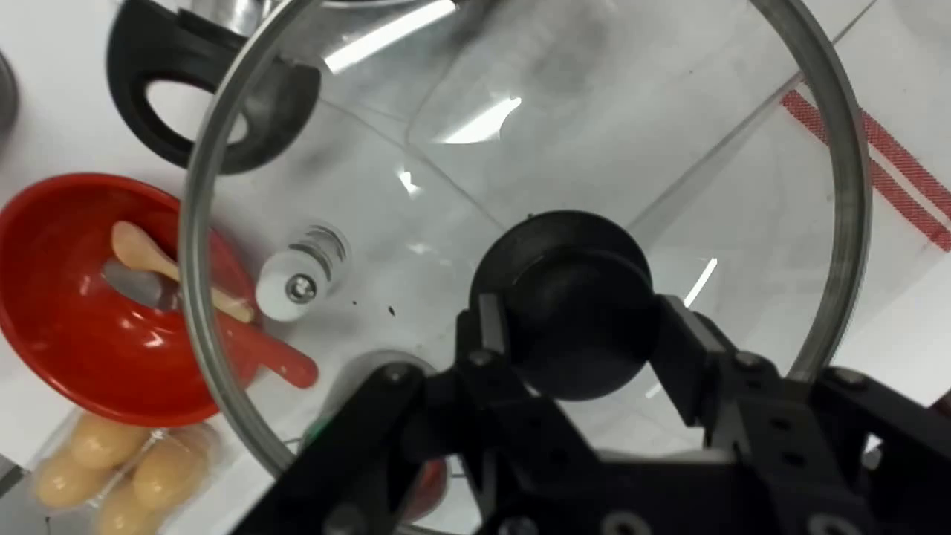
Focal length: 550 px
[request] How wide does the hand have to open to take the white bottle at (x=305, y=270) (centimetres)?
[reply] 3.7
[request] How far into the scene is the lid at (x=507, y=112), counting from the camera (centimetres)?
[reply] 31.4
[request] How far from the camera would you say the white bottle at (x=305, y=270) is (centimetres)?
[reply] 31.0
